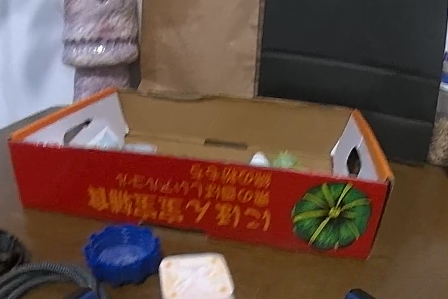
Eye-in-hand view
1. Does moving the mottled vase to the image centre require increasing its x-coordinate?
yes
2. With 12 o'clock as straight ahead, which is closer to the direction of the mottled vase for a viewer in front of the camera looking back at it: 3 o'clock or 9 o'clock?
3 o'clock
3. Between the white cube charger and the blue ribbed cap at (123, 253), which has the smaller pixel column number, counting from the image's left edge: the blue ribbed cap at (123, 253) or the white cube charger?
the blue ribbed cap
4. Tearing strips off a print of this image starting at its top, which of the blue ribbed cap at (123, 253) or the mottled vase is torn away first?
the mottled vase
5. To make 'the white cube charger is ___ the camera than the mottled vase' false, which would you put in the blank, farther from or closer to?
farther from
